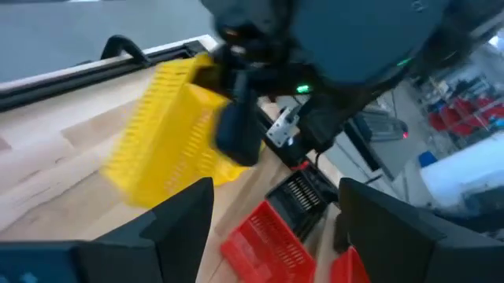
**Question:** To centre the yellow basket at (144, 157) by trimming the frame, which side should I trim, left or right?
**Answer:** Right

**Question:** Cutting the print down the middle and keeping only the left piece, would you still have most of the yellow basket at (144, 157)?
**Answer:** Yes

